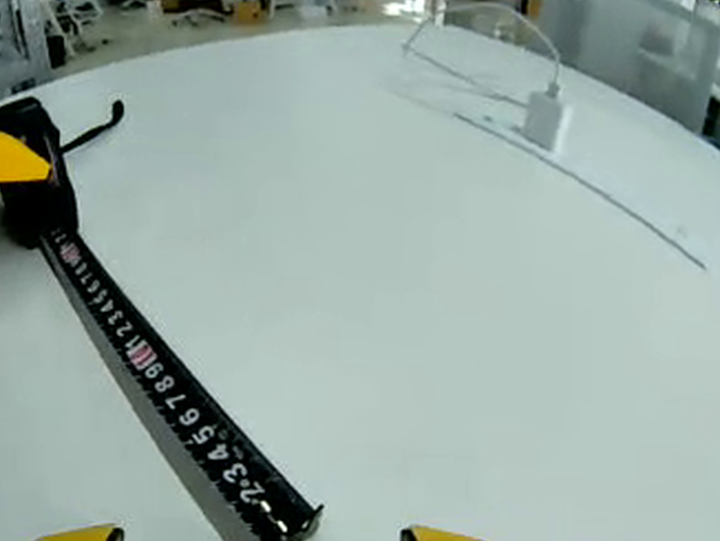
**Question:** Is the distance from the camera to the spot at (445,296) greater than the distance to the spot at (548,255)? Reply YES or NO.
**Answer:** NO

**Question:** So how far away from us is the spot at (213,34) in this picture (cm)? Round it.
**Answer:** 340

**Question:** Can you tell how far the spot at (517,5) is from the camera (cm)? Round it.
**Answer:** 500

**Question:** For this image, is the spot at (93,126) less than 71 centimeters away from the camera? Reply YES or NO.
**Answer:** YES

**Question:** Report the depth value at the spot at (489,310). (in cm) Round it.
**Answer:** 25

